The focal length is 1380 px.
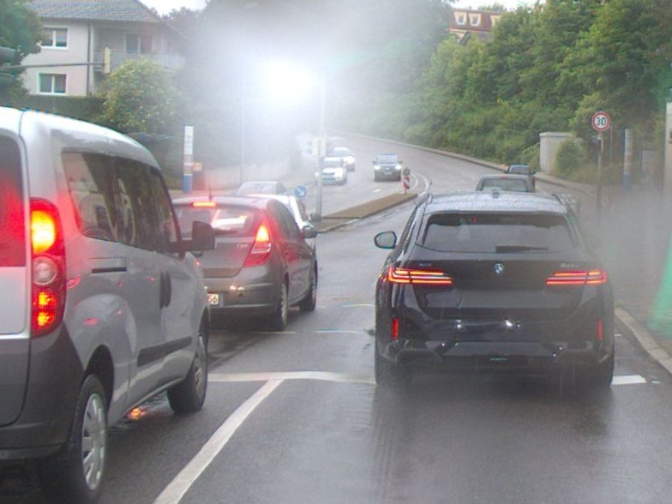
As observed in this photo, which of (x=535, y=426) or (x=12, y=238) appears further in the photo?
(x=535, y=426)

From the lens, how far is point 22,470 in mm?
6321

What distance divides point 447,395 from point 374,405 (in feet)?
1.71

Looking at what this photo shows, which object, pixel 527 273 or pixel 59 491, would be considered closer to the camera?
pixel 59 491

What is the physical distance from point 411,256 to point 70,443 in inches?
151

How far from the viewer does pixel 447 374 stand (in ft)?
31.7

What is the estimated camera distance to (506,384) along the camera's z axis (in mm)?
9631

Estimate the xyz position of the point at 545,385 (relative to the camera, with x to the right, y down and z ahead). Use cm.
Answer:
(147, 90, 966)

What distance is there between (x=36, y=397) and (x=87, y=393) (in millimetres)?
284

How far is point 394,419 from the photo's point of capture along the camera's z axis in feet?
31.6

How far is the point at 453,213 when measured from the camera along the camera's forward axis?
968cm

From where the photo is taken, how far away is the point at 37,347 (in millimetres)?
6194

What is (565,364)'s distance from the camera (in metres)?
9.62

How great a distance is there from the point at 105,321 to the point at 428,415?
3.56m

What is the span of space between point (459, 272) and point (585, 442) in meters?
1.43

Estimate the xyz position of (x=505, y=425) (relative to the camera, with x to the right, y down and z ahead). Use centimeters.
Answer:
(117, 115, 958)

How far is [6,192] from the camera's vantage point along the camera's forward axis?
20.3 ft

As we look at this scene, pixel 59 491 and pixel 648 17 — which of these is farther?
pixel 648 17

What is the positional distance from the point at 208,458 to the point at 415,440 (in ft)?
6.35

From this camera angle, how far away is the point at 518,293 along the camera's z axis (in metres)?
9.69

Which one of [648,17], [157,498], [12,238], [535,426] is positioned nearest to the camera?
[12,238]

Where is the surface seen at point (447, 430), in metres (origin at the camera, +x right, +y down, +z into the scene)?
(0.77, 1.18, 9.65)

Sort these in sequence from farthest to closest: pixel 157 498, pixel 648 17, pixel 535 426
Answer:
pixel 648 17 → pixel 535 426 → pixel 157 498
